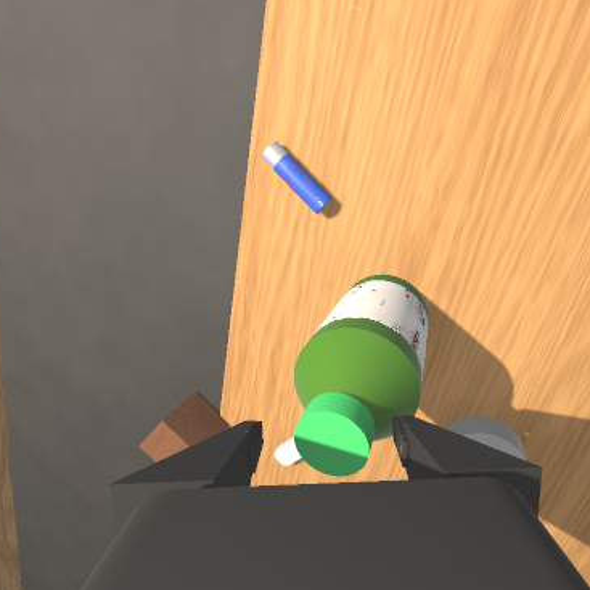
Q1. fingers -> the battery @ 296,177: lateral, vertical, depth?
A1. 1.8 cm to the left, 11.5 cm up and 10.2 cm forward from the fingertips.

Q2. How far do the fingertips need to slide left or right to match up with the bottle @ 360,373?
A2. Roughly 1.4 cm to the right.

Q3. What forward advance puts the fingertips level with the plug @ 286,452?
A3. Estimated 14.5 cm.

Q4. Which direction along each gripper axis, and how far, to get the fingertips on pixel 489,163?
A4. I'd say 9.5 cm to the right, 12.1 cm up and 8.0 cm forward.

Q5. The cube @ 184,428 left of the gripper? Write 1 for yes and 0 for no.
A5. 1

